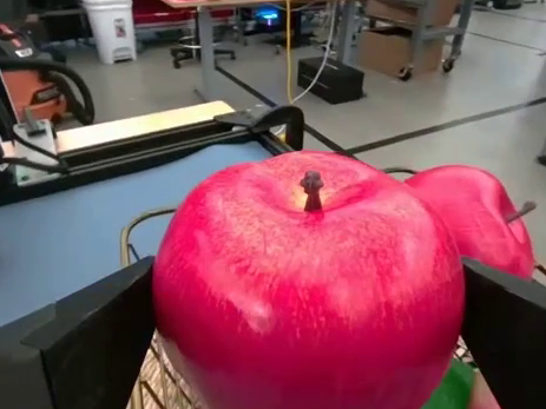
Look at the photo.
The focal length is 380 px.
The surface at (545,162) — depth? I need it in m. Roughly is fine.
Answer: Approximately 2.21 m.
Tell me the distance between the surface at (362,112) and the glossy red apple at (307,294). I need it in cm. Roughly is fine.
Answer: Estimated: 282 cm.
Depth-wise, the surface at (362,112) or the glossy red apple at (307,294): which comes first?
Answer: Going with the glossy red apple at (307,294).
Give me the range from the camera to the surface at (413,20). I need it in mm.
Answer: That's 3101 mm.
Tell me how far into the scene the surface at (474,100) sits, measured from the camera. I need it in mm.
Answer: Looks like 2950 mm.
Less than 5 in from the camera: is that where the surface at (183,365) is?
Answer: Yes.
